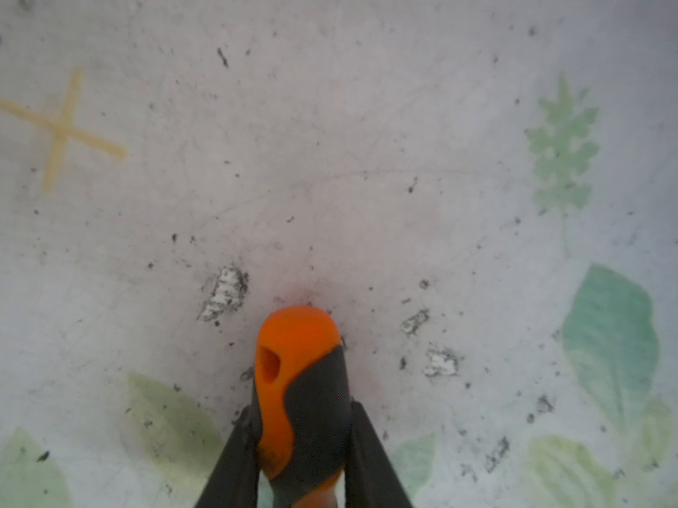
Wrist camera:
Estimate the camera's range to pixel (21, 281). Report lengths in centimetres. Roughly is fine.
Roughly 8 cm
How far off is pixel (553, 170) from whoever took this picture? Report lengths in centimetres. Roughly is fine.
Roughly 10 cm
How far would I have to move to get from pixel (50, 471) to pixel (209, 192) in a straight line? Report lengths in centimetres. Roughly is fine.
Roughly 9 cm
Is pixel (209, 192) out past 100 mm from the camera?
No
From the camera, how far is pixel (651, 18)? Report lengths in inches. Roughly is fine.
Roughly 4 in
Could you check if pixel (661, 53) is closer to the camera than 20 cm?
Yes
